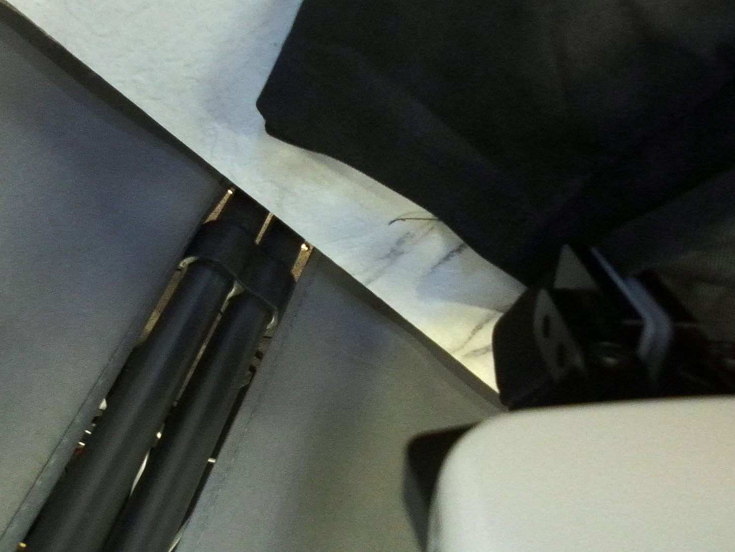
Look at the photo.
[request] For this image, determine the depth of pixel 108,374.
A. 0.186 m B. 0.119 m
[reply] A
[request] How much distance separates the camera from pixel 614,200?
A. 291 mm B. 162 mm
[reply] B
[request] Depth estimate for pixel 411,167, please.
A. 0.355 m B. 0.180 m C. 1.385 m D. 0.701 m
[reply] B
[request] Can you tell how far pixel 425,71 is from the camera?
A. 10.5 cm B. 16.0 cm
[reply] B
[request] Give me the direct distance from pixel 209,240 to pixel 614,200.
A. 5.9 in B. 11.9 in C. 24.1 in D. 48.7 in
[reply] A
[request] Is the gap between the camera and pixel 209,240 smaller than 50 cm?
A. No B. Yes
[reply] B
